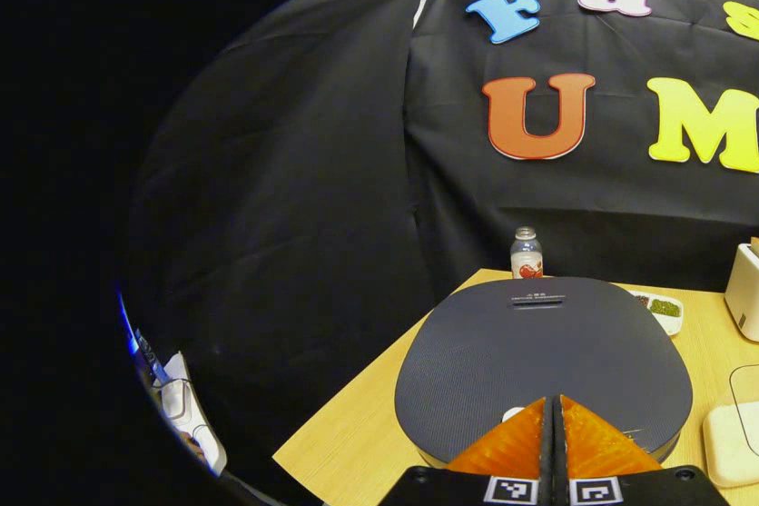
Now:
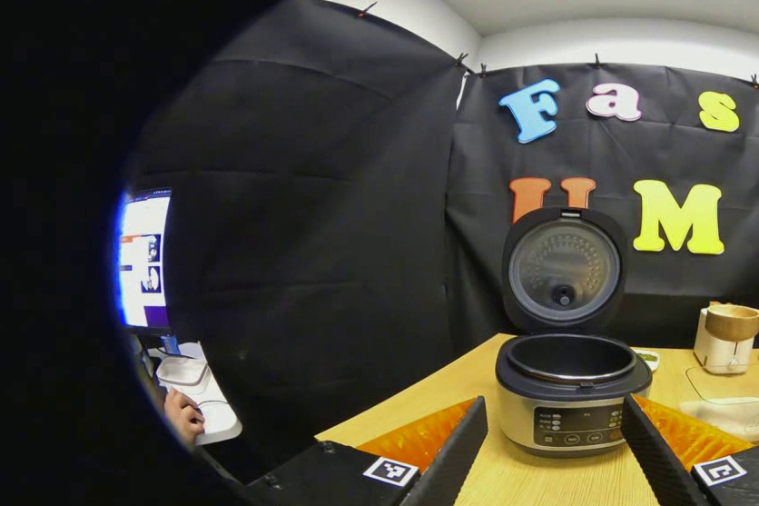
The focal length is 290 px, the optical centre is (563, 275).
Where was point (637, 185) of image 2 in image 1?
[652, 83]
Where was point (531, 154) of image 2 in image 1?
[509, 54]
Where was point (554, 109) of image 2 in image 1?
[535, 7]
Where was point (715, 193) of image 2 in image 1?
[753, 101]
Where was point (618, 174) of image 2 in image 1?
[625, 71]
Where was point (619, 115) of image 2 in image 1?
[622, 10]
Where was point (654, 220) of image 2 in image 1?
[675, 124]
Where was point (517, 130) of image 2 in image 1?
[489, 31]
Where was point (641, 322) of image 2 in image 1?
[661, 250]
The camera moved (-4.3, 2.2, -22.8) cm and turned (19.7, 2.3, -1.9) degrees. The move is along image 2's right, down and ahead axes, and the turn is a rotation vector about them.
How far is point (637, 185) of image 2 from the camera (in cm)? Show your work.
Match in image 1: (652, 83)
Lens distortion: too large to triangulate
Depth by eye ≈ 101.3 cm
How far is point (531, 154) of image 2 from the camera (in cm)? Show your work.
Match in image 1: (509, 54)
Lens distortion: too large to triangulate
Depth by eye ≈ 104.5 cm
